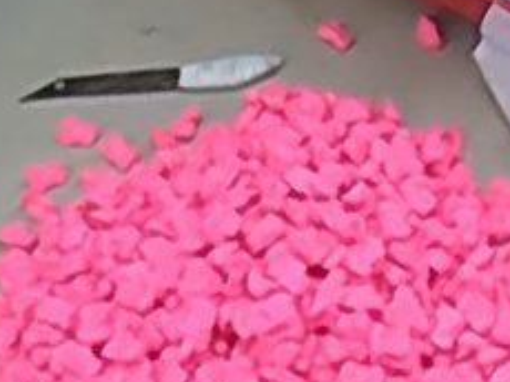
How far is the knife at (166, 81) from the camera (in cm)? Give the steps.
Edge pixels: (21, 98), (282, 67)
Actual size parallel to the image plane ≈ 8.4 cm
Size in the image = √((282 − 21)² + (98 − 67)²) = 263 px
Focal length ≈ 1380 px
Depth = focal length × actual size ÷ size in the image = 1380 × 8.4 ÷ 263 = 44.1 cm
